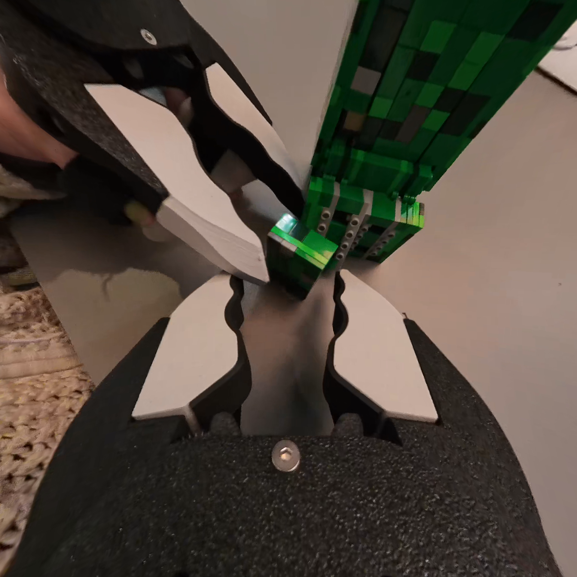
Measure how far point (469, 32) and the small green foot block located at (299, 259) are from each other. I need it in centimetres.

roughly 9.7cm

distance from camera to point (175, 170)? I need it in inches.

roughly 3.6in

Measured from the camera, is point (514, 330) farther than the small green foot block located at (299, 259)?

yep

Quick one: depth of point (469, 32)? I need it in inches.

roughly 3.1in

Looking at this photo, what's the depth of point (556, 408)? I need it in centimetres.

roughly 15.3cm

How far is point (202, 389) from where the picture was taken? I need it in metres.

roughly 0.066m

